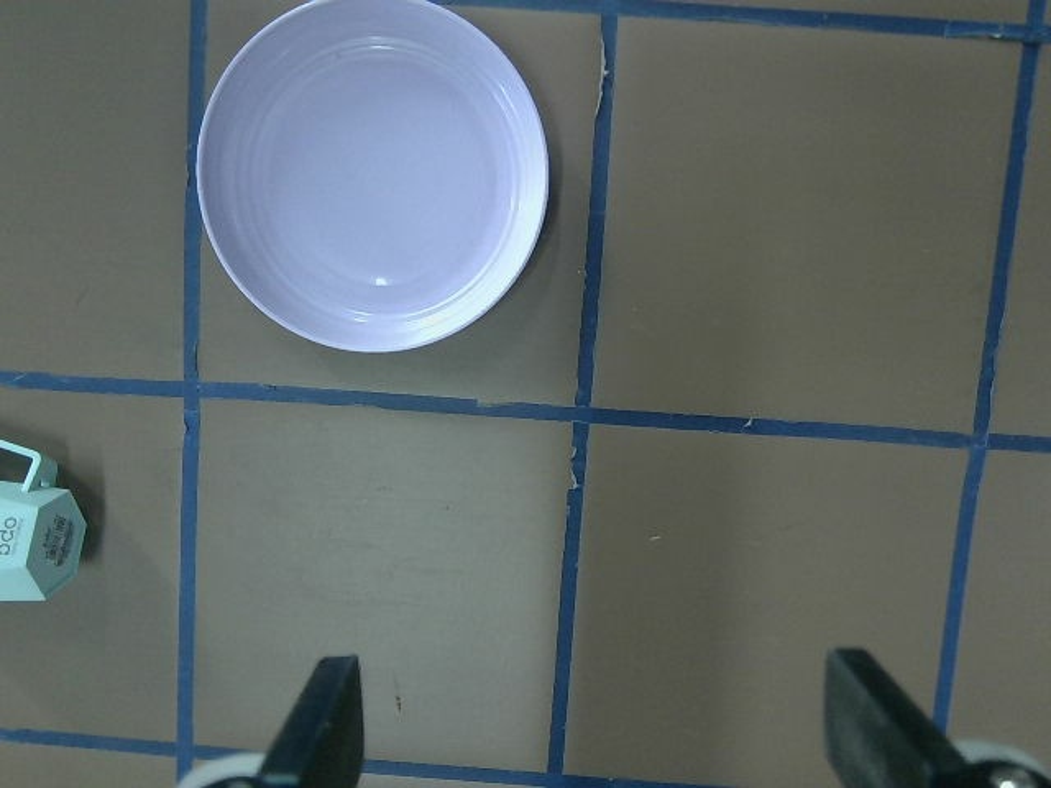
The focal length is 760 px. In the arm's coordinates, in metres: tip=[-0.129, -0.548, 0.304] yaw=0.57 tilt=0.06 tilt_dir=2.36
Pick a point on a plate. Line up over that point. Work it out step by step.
Plate: at (373, 151)
Where the gripper would land: (560, 461)
Offset right in the image: about -0.108 m
Offset up in the image: about 0.188 m
Image right, in the arm's axes = (cos(yaw), sin(yaw)) = (cos(0.57), sin(0.57)) = (0.842, 0.540)
Image up, in the arm's axes = (-sin(yaw), cos(yaw)) = (-0.540, 0.842)
Move = offset right * image right + offset up * image up = -0.108 * (0.842, 0.540) + 0.188 * (-0.540, 0.842) = (-0.192, 0.100) m
Goal = tip + move = (-0.129, -0.548) + (-0.192, 0.100) = (-0.321, -0.448) m
Distance to move = sqrt((-0.192)^2 + 0.100^2) = 0.216 m
Lined up before the move (within 0.02 m)? 0.216 >= 0.02, so no
